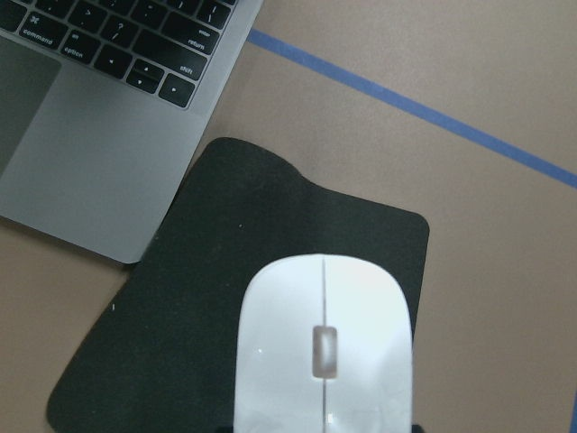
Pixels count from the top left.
Tell me the distance between the spot at pixel 453,257 and the spot at pixel 96,243. Answer in centimeters. A rough figure will do.
I'd say 22 cm.
I want to know how far the spot at pixel 96,243 is from the camera. Answer in centimeters. A rough figure will do.
Approximately 23 cm.
For this image, determine the depth of the spot at pixel 354,155. Answer in centimeters. A rough figure will do.
Around 27 cm.
